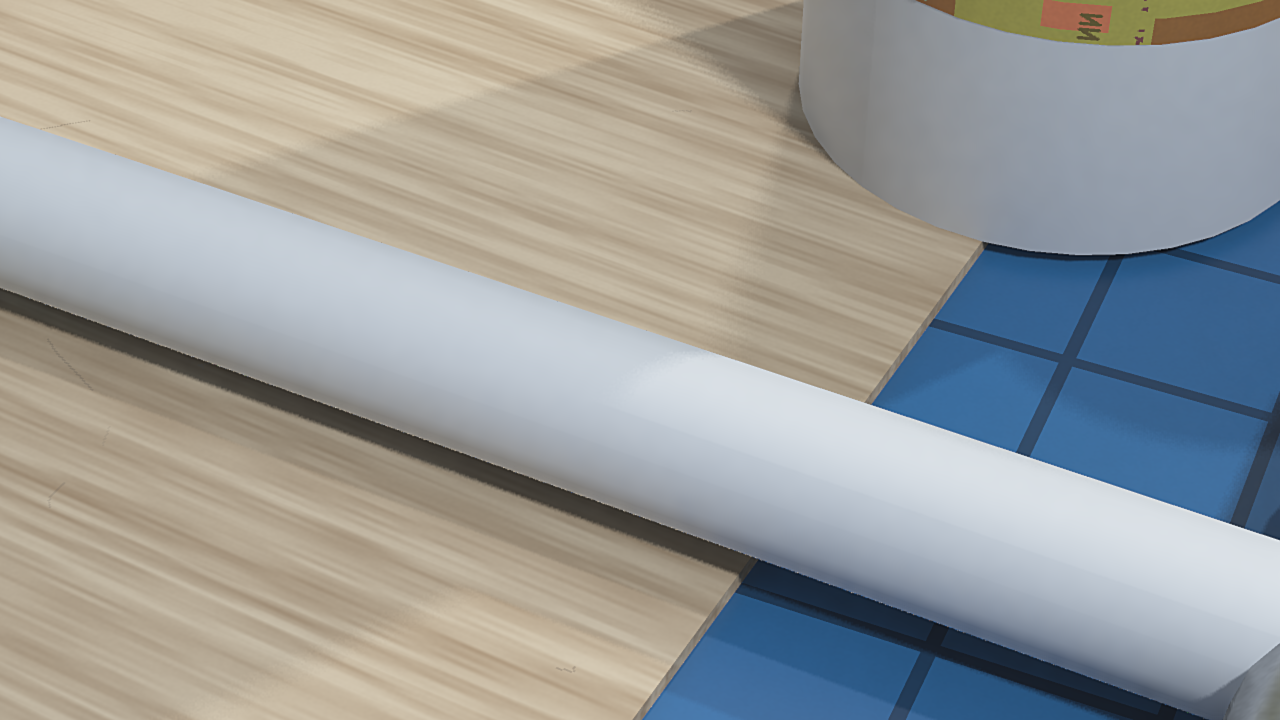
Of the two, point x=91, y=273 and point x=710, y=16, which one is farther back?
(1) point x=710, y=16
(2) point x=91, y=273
(1) point x=710, y=16

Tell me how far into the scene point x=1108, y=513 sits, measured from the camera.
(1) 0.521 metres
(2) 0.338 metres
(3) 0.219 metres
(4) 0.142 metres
(2) 0.338 metres

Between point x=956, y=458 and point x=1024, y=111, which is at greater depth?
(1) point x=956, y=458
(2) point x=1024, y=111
(2) point x=1024, y=111

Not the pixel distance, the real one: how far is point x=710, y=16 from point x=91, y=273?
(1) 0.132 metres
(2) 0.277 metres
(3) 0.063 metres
(1) 0.132 metres

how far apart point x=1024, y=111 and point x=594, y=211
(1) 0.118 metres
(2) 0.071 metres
(2) 0.071 metres

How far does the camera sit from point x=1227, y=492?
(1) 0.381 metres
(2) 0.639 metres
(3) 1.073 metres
(1) 0.381 metres

